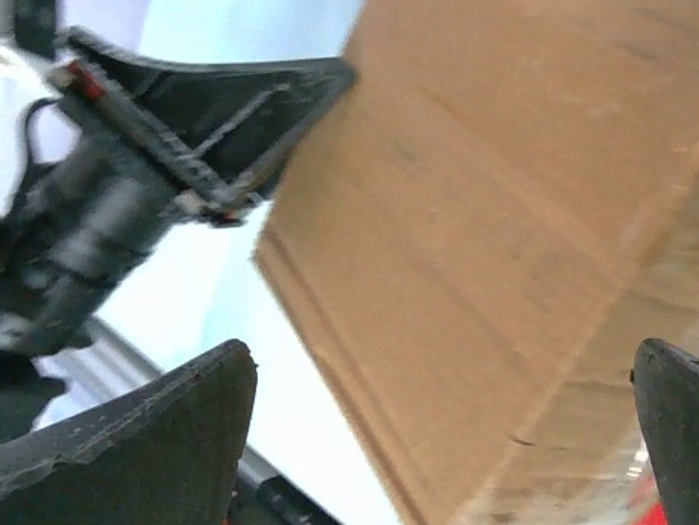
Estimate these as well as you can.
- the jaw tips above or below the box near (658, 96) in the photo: below
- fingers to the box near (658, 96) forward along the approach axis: 7.4 centimetres
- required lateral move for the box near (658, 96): right
